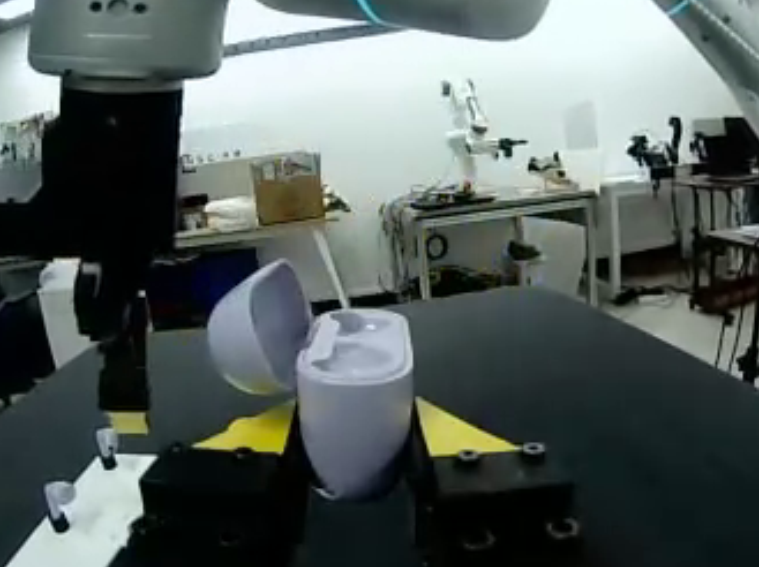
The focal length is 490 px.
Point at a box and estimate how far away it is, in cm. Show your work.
Position in the image: (287, 180)
Endpoints: (255, 192), (321, 183)
Apparent size = sqrt((321 - 255)^2 + (192 - 183)^2) = 67 px
True size: about 34.3 cm
Distance from the camera = focal length * true size / apparent size = 490 * 34.3 / 67 = 250.9 cm
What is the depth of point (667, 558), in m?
0.16
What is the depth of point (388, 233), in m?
2.97
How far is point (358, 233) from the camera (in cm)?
310.0
